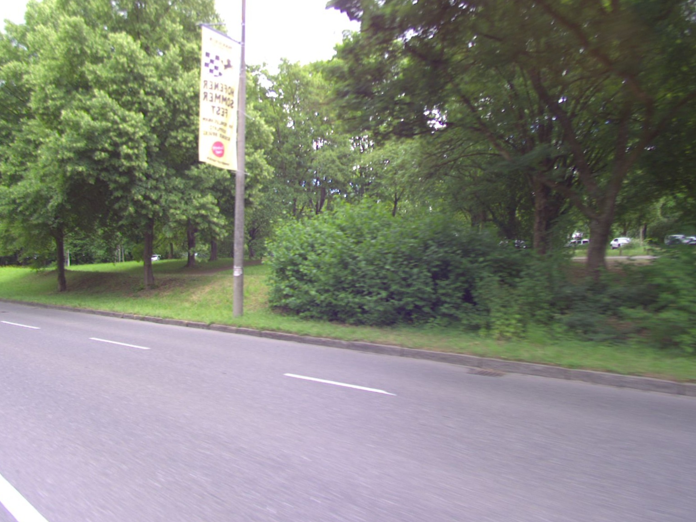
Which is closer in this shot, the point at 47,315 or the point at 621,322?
the point at 621,322

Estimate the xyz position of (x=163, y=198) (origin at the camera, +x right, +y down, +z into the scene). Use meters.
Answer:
(-7.38, -2.44, 17.63)

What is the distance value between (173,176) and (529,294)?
1468cm

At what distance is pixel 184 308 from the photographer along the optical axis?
51.2 feet

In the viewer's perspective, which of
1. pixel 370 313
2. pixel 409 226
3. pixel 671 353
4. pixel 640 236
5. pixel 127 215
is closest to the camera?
pixel 671 353

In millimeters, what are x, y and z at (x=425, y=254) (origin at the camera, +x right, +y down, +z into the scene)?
(1824, -145, 11043)

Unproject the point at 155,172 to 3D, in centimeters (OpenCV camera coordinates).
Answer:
(-779, -350, 1778)

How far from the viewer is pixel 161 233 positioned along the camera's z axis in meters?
19.5

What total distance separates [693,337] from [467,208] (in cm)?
2183

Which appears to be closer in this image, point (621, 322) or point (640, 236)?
point (621, 322)

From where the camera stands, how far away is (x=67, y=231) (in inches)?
1045

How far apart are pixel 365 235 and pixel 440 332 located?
4206 mm

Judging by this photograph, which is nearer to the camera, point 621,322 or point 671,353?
point 671,353

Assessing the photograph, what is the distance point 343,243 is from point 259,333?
317 cm

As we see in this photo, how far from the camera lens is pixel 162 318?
44.0 ft

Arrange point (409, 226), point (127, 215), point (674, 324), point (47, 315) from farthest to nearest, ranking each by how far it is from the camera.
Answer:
point (127, 215) > point (47, 315) > point (409, 226) > point (674, 324)

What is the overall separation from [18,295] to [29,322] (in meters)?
15.4

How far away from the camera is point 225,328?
11544 mm

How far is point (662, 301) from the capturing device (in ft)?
32.1

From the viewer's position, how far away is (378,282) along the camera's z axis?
34.7 ft

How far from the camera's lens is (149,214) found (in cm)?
1736

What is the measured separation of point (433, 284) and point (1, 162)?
23.5 meters

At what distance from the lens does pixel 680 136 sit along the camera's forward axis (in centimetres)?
1383
